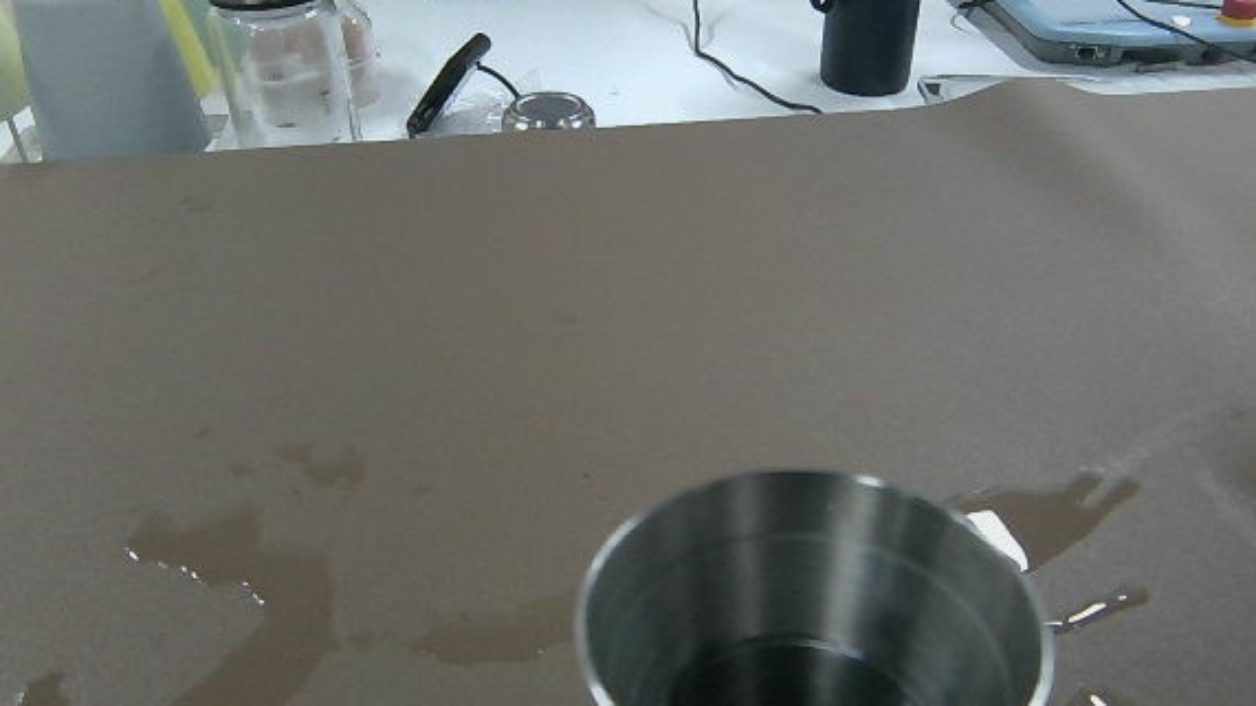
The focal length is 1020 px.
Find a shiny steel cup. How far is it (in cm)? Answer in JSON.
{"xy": [814, 656], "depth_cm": 20.4}
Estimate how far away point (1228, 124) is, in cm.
65.8
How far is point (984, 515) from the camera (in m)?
0.33
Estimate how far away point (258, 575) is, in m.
0.29
